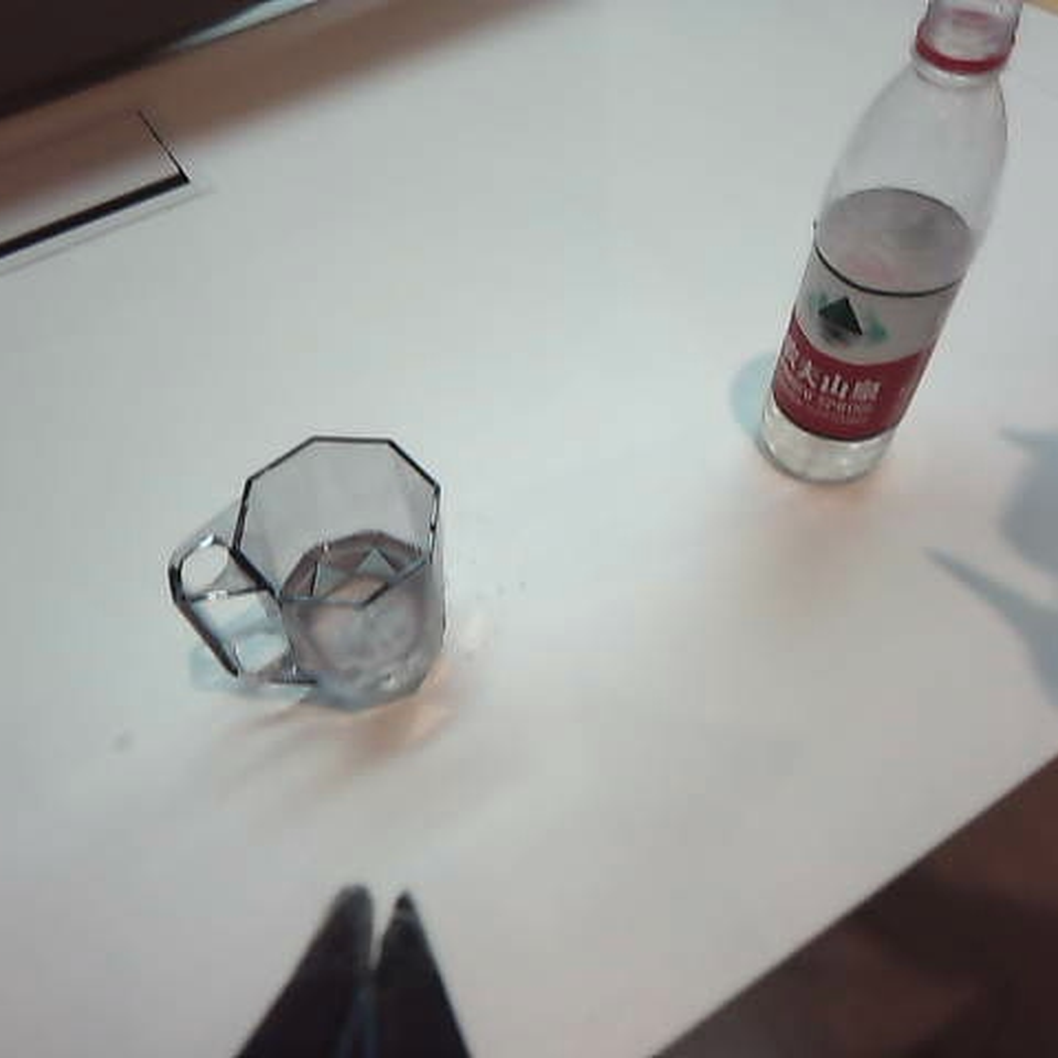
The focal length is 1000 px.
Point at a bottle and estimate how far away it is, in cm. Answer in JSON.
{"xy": [882, 252], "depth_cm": 39.1}
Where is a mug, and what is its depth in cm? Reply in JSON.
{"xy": [331, 571], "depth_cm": 46.5}
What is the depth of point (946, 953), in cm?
39.5
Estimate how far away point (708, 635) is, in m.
0.462
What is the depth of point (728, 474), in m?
0.513
